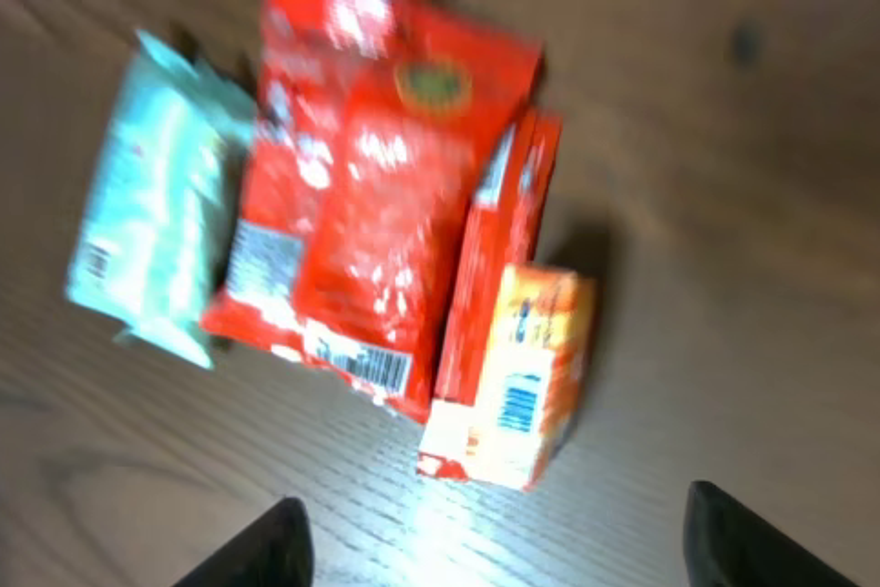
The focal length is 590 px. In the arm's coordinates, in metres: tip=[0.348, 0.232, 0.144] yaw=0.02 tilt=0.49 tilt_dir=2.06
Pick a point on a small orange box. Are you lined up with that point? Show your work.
Small orange box: at (492, 438)
Going straight down, the gripper lands at: (561, 429)
Error right in the picture ≈ -0.022 m
Error up in the picture ≈ -0.003 m
Picture right, in the arm's axes = (cos(yaw), sin(yaw)) = (cos(0.02), sin(0.02)) = (1.000, 0.020)
Picture up, in the arm's axes = (-sin(yaw), cos(yaw)) = (-0.020, 1.000)
Move = error right × picture right + error up × picture up = -0.022 × (1.000, 0.020) + (-0.003) × (-0.020, 1.000) = (-0.022, -0.003) m
Goal = tip + move = (0.348, 0.232) + (-0.022, -0.003) = (0.326, 0.229) m
Distance to move = √((-0.022)² + (-0.003)²) = 0.022 m
Lined up (within 0.02 m)? 0.022 ≥ 0.02, so no
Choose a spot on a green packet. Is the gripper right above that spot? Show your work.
Green packet: at (159, 208)
Going straight down, the gripper lands at: (561, 429)
Error right in the picture ≈ -0.175 m
Error up in the picture ≈ 0.086 m
Picture right, in the arm's axes = (cos(yaw), sin(yaw)) = (cos(0.02), sin(0.02)) = (1.000, 0.020)
Picture up, in the arm's axes = (-sin(yaw), cos(yaw)) = (-0.020, 1.000)
Move = error right × picture right + error up × picture up = -0.175 × (1.000, 0.020) + 0.086 × (-0.020, 1.000) = (-0.177, 0.082) m
Goal = tip + move = (0.348, 0.232) + (-0.177, 0.082) = (0.171, 0.314) m
Distance to move = √((-0.177)² + 0.082²) = 0.195 m
Lined up (within 0.02 m)? 0.195 ≥ 0.02, so no
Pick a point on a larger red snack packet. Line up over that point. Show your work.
Larger red snack packet: at (427, 115)
Going straight down, the gripper lands at: (561, 429)
Error right in the picture ≈ -0.051 m
Error up in the picture ≈ 0.113 m
Picture right, in the arm's axes = (cos(yaw), sin(yaw)) = (cos(0.02), sin(0.02)) = (1.000, 0.020)
Picture up, in the arm's axes = (-sin(yaw), cos(yaw)) = (-0.020, 1.000)
Move = error right × picture right + error up × picture up = -0.051 × (1.000, 0.020) + 0.113 × (-0.020, 1.000) = (-0.053, 0.112) m
Goal = tip + move = (0.348, 0.232) + (-0.053, 0.112) = (0.295, 0.344) m
Distance to move = √((-0.053)² + 0.112²) = 0.124 m
Lined up before the move (within 0.02 m)? 0.124 ≥ 0.02, so no
